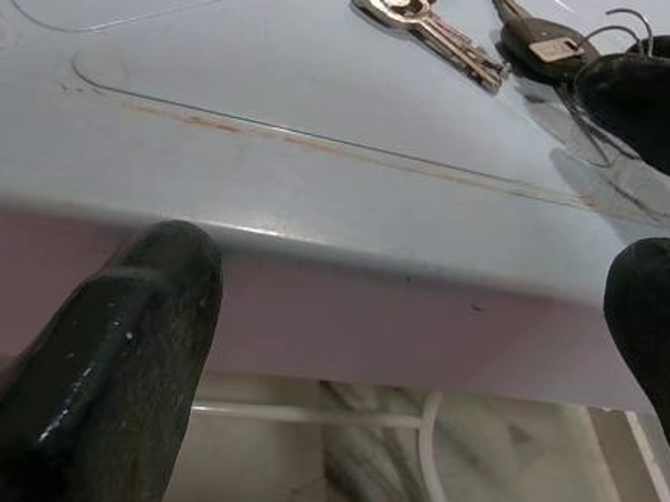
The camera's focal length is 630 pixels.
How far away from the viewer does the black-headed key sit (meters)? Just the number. 0.202
